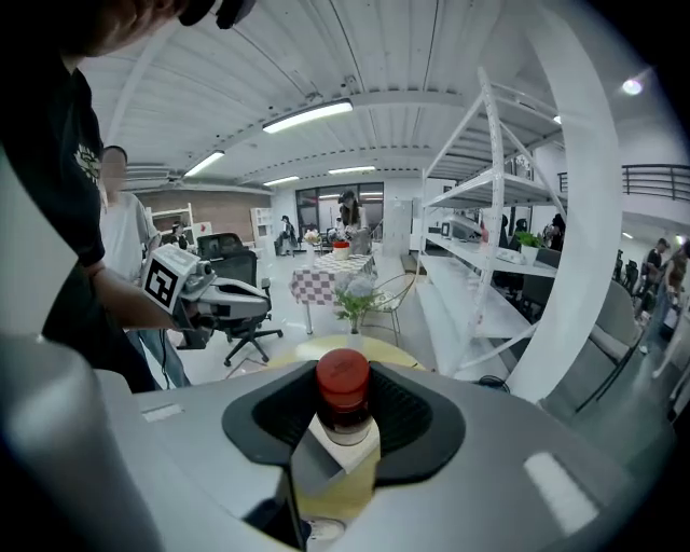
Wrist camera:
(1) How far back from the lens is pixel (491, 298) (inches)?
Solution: 43.1 inches
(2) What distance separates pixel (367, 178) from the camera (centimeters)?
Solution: 443.1 centimeters
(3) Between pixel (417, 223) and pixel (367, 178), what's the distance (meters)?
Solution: 2.080 meters
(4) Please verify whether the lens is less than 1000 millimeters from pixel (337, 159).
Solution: no
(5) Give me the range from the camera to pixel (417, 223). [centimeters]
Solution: 464.8 centimeters
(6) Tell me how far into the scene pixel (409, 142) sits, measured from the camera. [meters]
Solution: 2.612 meters
